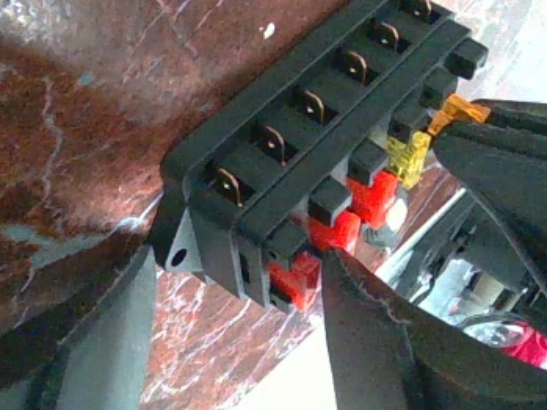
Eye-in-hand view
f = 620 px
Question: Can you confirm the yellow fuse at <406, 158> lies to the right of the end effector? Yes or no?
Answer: yes

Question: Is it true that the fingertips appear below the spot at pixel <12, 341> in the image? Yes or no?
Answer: no

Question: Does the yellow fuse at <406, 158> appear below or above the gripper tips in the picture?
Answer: above

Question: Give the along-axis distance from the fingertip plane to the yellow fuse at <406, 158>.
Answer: 2.2 centimeters

